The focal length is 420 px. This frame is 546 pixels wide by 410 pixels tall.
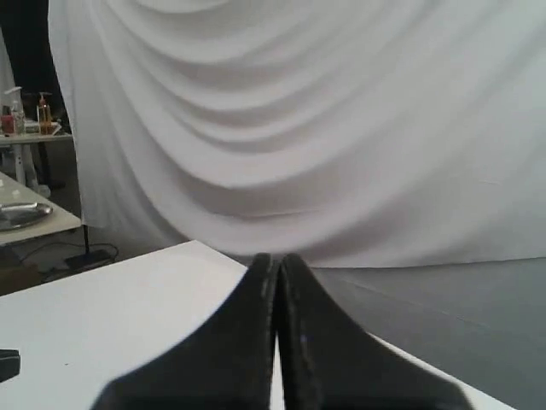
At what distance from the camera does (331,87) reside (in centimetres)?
117.9

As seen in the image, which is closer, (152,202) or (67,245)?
(152,202)

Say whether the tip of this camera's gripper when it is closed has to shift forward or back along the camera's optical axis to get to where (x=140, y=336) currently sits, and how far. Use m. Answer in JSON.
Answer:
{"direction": "forward", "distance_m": 0.654}

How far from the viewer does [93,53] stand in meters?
1.69

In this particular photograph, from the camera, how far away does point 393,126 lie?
109.3 cm

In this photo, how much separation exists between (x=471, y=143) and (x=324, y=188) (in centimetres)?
42.5

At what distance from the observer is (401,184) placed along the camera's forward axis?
1113mm

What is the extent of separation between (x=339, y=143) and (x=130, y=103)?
2.840 feet

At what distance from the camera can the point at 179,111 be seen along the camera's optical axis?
4.885 ft

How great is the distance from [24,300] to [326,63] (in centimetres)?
92.7

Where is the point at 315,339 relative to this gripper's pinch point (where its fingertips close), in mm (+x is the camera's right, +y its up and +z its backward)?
(6, 8, 48)

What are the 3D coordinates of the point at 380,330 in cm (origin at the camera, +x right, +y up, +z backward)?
(32.4, -42.9, -127.7)

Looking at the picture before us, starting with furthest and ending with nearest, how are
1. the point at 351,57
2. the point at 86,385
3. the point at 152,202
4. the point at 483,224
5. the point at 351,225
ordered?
the point at 152,202 → the point at 351,225 → the point at 351,57 → the point at 483,224 → the point at 86,385

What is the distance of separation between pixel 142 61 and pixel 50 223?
76.7 centimetres

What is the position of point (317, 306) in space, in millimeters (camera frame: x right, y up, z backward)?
(9, -24, -86)

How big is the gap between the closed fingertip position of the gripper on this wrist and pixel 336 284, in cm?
129.9

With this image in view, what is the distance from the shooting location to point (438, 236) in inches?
42.71

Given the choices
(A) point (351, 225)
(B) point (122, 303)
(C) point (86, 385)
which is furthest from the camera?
(A) point (351, 225)

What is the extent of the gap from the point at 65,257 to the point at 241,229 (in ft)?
4.72

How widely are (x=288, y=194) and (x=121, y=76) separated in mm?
815

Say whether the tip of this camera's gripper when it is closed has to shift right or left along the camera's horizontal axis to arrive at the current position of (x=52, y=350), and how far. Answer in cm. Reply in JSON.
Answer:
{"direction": "left", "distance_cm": 37.8}

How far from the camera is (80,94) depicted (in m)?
1.82

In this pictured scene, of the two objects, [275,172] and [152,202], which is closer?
[275,172]

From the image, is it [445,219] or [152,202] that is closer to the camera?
[445,219]

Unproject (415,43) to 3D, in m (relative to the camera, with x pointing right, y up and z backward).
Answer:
(0.344, 0.347, -1.023)

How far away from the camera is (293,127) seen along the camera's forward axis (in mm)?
1261

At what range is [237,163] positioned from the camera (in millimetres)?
1406
